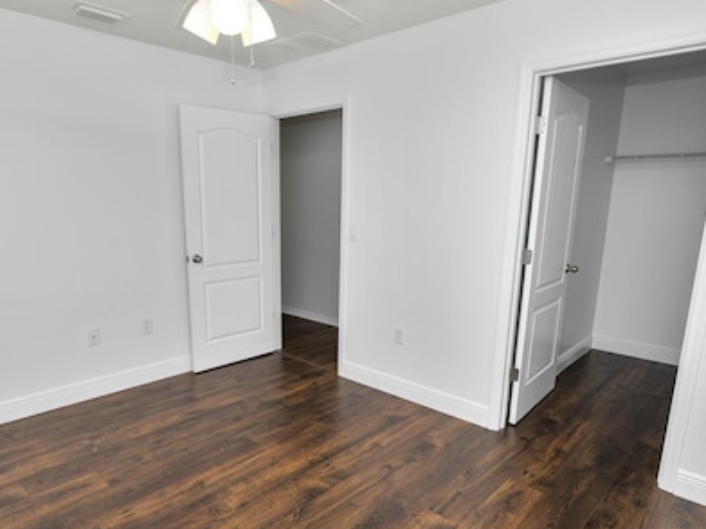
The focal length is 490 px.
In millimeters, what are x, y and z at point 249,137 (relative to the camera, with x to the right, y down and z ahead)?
(-854, -1011, 3972)

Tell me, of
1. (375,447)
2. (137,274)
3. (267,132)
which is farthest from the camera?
(267,132)

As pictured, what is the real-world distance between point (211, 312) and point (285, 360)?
80cm

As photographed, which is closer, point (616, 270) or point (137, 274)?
point (137, 274)

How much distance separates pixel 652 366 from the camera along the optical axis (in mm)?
4319

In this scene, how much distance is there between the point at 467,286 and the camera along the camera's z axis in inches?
124

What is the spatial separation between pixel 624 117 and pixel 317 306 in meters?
3.41

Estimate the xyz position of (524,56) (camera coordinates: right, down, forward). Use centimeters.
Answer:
(89, -109, 280)

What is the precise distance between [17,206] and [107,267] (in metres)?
0.68

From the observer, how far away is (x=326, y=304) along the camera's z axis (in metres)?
5.57

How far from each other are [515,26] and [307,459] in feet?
8.53

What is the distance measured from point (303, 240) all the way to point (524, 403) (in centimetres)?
327

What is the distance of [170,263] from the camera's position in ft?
12.0

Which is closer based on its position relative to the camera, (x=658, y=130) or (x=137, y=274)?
(x=137, y=274)

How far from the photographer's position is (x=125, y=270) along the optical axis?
340 centimetres

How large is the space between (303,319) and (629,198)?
343 centimetres

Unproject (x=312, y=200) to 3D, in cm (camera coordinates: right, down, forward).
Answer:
(-49, -71, 561)

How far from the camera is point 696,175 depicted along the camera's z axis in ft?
14.0

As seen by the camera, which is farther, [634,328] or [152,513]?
[634,328]

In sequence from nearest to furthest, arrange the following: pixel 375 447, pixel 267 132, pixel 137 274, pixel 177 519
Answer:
pixel 177 519
pixel 375 447
pixel 137 274
pixel 267 132

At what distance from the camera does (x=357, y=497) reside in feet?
7.58

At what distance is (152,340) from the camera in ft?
11.8

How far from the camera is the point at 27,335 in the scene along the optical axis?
9.58 ft
